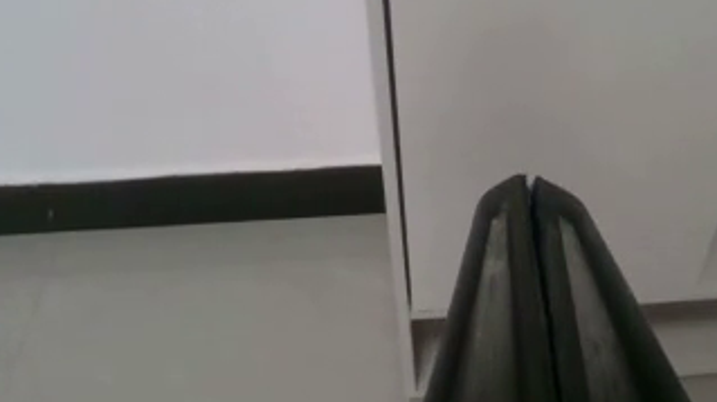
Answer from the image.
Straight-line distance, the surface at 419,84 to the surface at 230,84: 0.384 m.
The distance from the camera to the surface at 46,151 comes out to 0.876 m.
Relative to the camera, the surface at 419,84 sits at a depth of 0.474 m.
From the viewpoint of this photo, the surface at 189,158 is 0.880 m away.
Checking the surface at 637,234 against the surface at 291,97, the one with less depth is the surface at 637,234.
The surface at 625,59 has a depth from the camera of 0.460 m.
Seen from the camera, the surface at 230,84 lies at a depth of 0.813 m.
